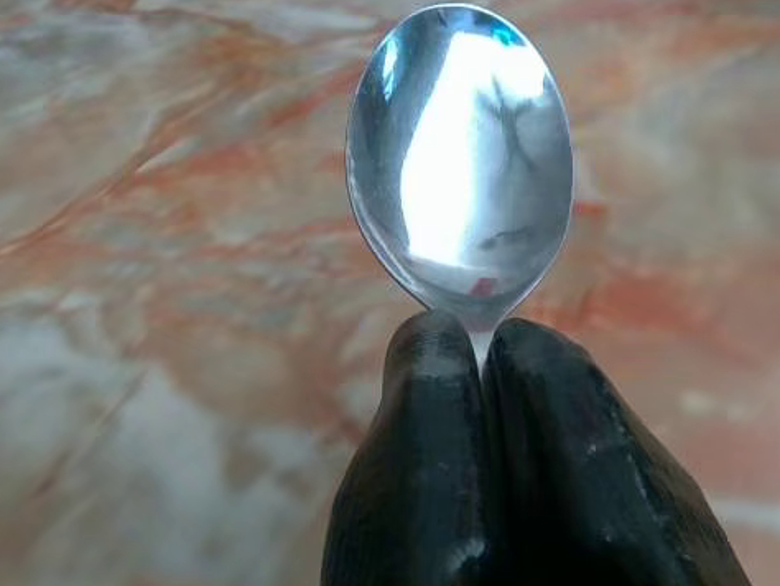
What's the actual width across the metal spoon at (456,158)?
(1) 48 mm
(2) 21 mm
(3) 32 mm
(1)
